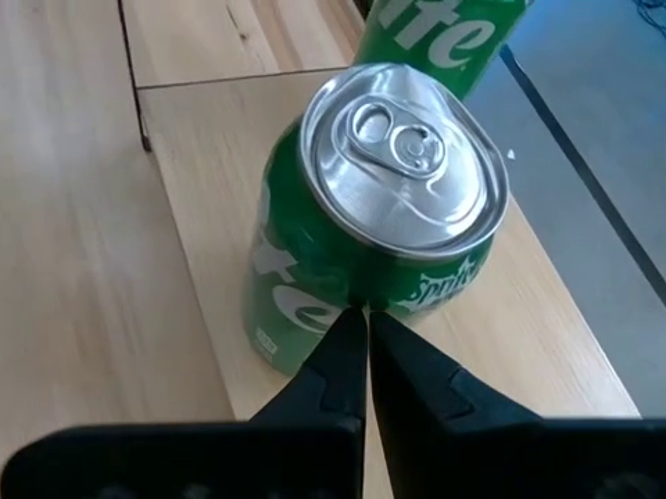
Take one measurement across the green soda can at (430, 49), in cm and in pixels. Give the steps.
True size ≈ 6.9 cm
Edges: (358, 49), (497, 49)
Size in pixels = 497 − 358 = 139 px
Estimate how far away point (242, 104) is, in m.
0.26
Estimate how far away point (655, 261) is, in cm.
157.4
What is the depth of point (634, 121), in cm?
191.8
